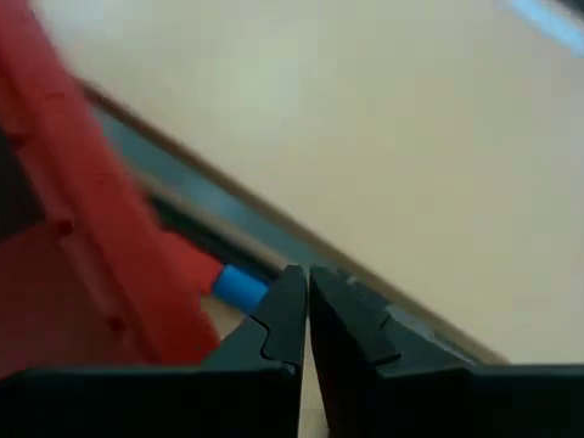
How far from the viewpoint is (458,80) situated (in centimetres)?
54.4

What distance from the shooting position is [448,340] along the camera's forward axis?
1.287 feet

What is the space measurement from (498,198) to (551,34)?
1.383ft

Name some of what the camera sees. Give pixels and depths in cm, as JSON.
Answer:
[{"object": "blue block", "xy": [240, 284], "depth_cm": 34.6}]

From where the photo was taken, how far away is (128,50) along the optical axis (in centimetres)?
37.6

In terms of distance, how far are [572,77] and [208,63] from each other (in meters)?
0.60

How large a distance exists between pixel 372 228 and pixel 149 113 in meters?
0.24

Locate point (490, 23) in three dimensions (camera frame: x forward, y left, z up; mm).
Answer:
(641, -316, 311)

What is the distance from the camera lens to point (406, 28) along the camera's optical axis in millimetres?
555

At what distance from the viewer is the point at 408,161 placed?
1.466 ft

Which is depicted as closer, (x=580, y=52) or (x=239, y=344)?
(x=239, y=344)

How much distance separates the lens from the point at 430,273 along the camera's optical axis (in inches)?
15.49

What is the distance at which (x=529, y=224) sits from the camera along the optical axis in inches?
18.63

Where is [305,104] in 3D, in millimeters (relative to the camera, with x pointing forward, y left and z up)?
(428, -14, 124)

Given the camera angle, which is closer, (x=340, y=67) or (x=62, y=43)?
(x=62, y=43)

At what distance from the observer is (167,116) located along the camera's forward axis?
36.2 cm

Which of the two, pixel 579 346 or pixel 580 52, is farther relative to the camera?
pixel 580 52

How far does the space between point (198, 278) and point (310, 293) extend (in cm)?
26.5
